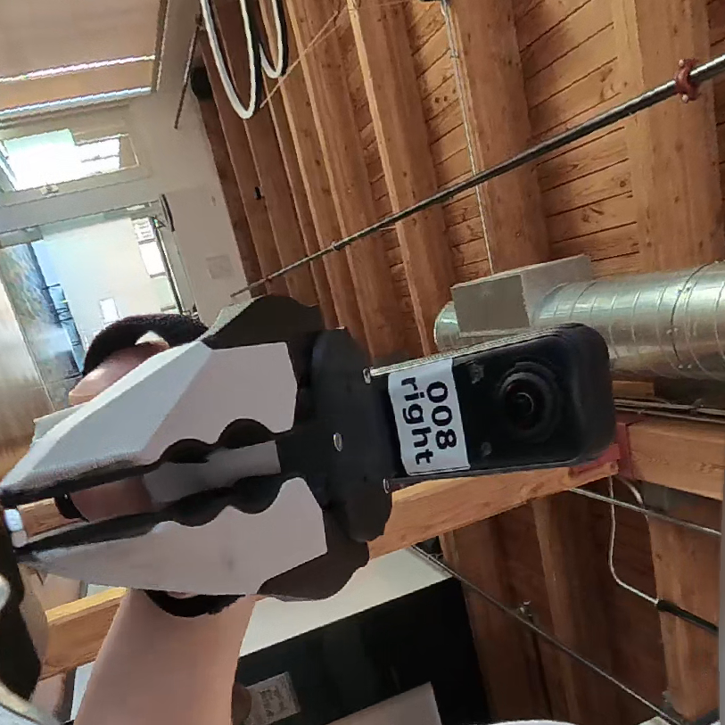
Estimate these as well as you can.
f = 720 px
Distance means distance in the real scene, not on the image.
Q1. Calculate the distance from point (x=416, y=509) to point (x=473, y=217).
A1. Around 2.698 m.

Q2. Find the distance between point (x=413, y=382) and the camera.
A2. Around 0.264 m.

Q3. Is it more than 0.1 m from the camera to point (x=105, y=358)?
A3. yep

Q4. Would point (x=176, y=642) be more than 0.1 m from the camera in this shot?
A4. yep

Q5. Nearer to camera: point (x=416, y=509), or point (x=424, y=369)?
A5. Point (x=424, y=369) is closest.

